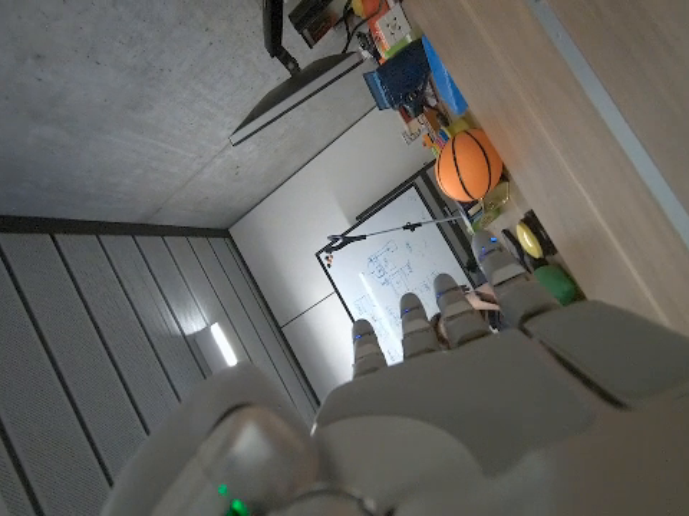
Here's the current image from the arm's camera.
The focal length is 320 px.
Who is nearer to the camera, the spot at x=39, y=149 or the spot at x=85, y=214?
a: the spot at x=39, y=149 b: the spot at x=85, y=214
a: the spot at x=39, y=149
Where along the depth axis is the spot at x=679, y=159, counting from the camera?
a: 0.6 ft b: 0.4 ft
a: 0.6 ft
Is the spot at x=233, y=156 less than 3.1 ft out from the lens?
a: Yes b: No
b: No
